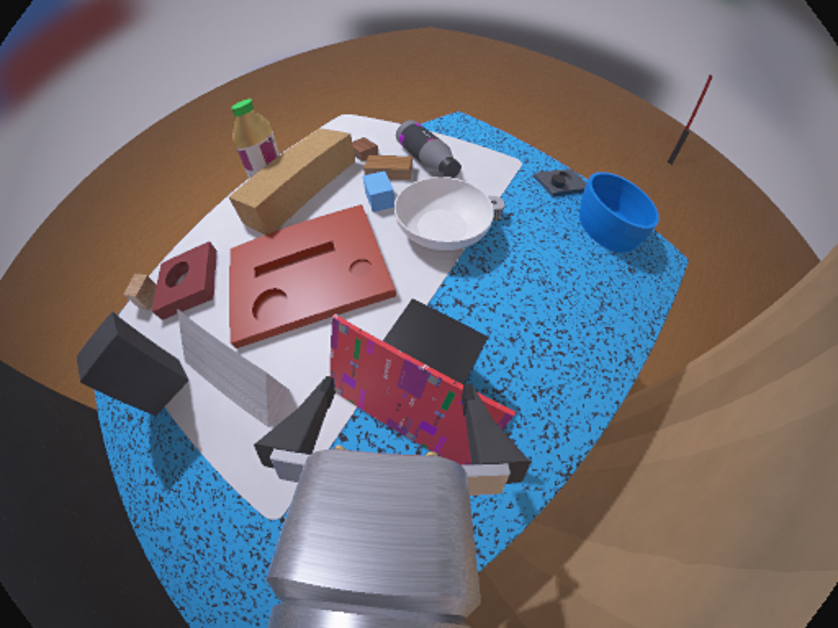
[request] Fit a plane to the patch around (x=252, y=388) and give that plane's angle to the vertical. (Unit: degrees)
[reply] Approx. 38 deg.
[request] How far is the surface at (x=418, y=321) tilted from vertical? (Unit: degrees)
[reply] Approx. 90 deg.
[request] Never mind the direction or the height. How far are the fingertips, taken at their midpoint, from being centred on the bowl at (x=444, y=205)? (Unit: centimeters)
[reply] Approx. 22.9 cm.
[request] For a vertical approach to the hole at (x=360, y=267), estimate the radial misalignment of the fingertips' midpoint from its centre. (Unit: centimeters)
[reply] Approx. 16.1 cm.
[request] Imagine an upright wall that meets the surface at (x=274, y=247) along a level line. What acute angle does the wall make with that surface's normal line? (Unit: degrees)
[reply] Approx. 0 deg.
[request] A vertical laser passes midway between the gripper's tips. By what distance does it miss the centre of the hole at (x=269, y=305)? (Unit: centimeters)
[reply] Approx. 18.1 cm.
